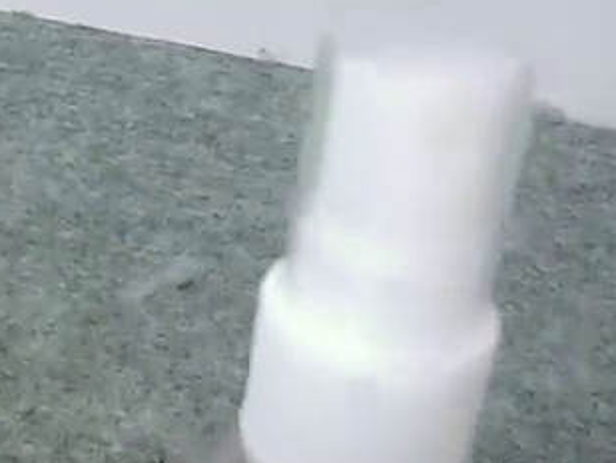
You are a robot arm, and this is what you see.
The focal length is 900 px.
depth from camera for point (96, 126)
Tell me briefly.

In camera coordinates, point (96, 126) has a depth of 39.3cm.

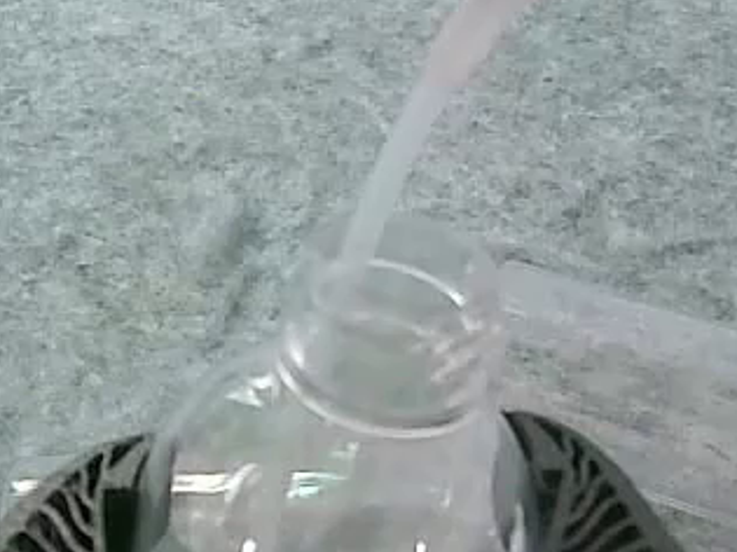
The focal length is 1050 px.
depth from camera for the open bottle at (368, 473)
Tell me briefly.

In camera coordinates, the open bottle at (368, 473) has a depth of 12.3cm.

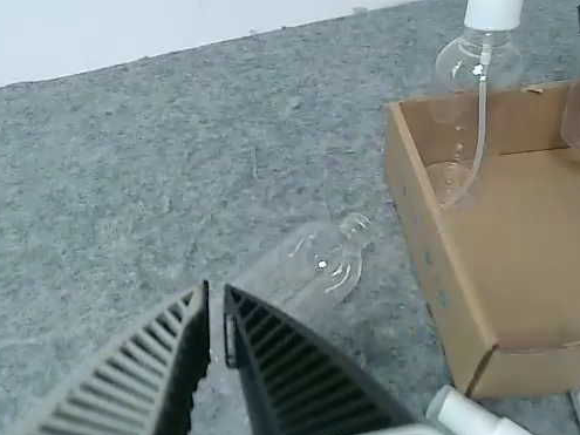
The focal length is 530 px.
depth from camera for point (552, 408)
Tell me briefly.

In camera coordinates, point (552, 408) has a depth of 21.7cm.

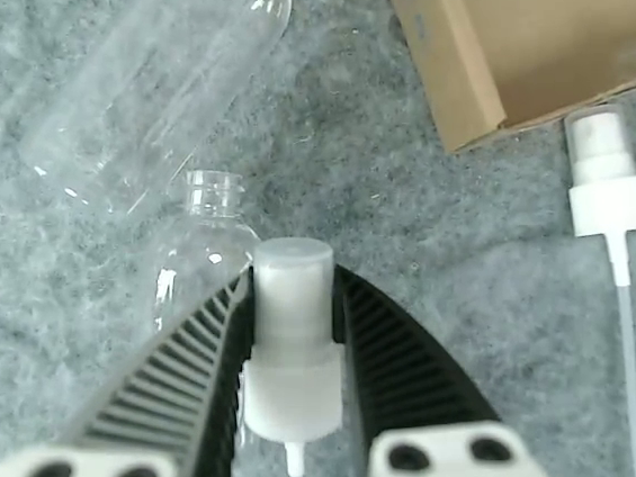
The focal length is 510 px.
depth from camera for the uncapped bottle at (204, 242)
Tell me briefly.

In camera coordinates, the uncapped bottle at (204, 242) has a depth of 17.6cm.

